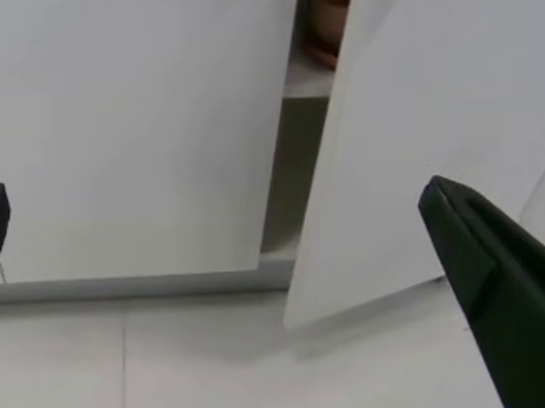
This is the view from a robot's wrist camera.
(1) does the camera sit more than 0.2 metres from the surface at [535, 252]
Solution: No.
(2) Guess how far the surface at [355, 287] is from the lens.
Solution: Approximately 0.817 metres.
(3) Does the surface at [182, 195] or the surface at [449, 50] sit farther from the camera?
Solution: The surface at [182, 195].
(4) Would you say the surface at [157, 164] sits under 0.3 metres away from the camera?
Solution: No.
